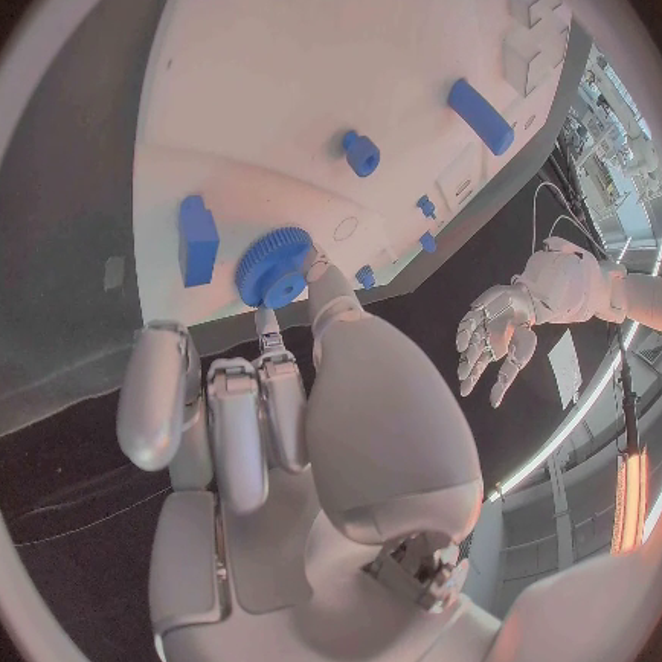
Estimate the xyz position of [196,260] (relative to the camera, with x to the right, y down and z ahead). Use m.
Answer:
(-0.050, -0.021, 0.065)

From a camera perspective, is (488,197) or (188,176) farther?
(488,197)

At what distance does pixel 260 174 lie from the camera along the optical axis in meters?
0.082

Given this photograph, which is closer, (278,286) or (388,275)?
(278,286)

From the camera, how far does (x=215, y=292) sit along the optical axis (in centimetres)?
12.9

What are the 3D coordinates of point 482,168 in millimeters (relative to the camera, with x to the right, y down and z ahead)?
(194, -167, 191)

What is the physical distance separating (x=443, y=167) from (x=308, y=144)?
146 mm

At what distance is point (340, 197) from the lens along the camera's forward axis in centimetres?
12.5

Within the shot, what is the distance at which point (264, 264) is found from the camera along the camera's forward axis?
4.65 inches

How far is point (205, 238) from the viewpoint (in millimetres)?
63

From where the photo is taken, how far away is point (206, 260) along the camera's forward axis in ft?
0.225

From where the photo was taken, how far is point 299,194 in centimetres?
10.7

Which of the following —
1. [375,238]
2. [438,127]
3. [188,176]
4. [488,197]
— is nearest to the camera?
[188,176]

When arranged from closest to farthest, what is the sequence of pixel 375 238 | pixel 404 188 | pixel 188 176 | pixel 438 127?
pixel 188 176, pixel 438 127, pixel 404 188, pixel 375 238

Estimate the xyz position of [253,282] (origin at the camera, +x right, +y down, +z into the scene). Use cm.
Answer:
(-4.9, -2.5, 12.4)

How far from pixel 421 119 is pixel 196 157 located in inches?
4.39

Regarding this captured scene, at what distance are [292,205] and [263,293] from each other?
49 millimetres

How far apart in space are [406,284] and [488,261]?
406 mm

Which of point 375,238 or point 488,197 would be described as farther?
point 488,197

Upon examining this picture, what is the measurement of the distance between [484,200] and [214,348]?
1.688 ft

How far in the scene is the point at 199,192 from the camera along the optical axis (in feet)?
0.230

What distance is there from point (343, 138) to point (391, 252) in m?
0.214

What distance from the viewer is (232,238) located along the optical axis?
10.3cm
